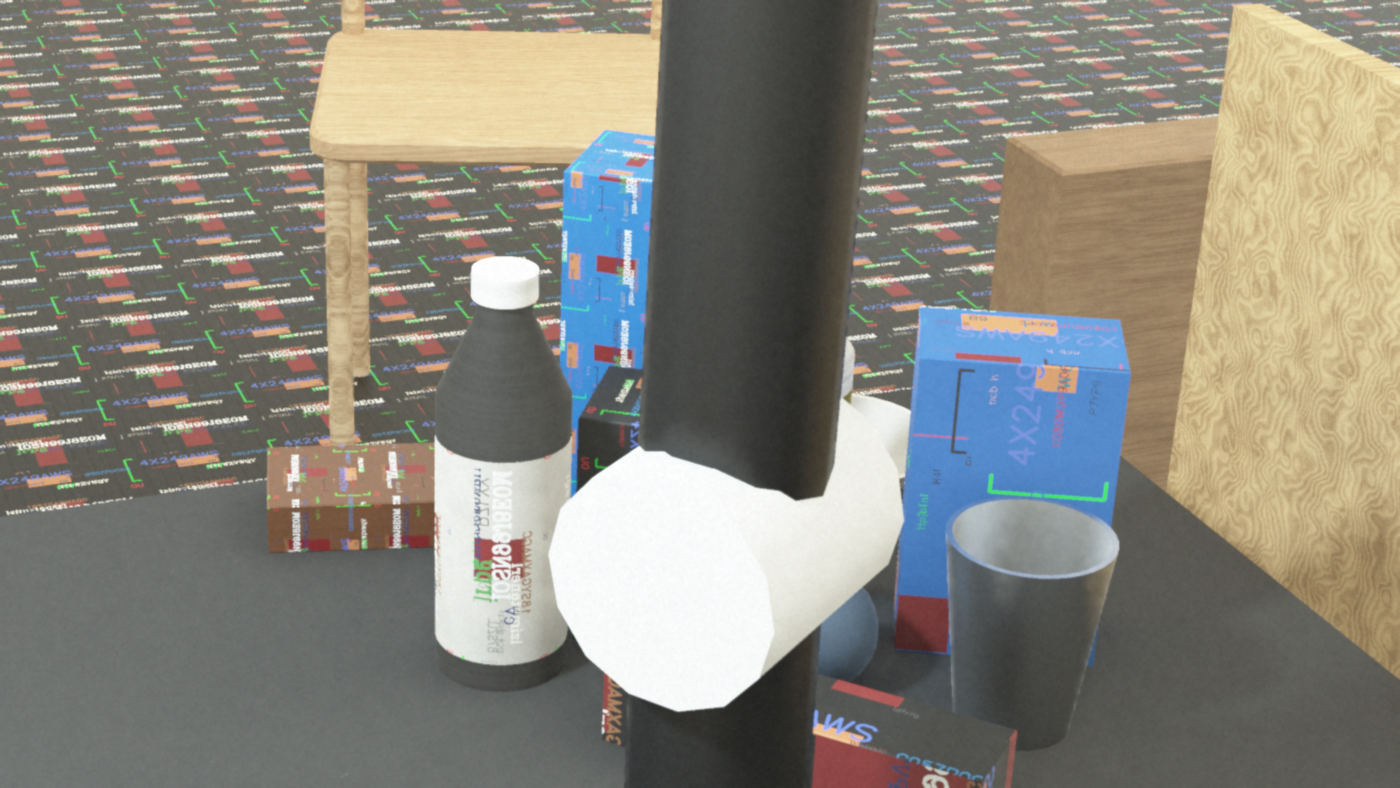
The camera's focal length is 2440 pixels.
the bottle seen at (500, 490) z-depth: 110 cm
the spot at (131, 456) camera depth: 294 cm
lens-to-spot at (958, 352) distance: 114 cm
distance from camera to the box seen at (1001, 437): 114 cm
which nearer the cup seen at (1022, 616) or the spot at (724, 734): The spot at (724, 734)
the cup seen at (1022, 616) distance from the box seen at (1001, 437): 10 cm
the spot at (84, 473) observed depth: 290 cm
